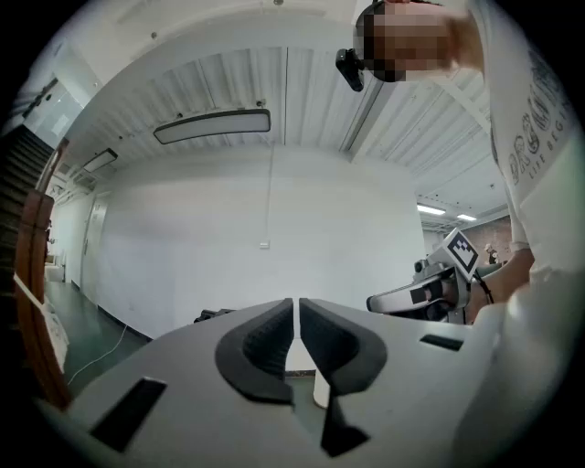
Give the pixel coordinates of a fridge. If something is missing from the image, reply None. None
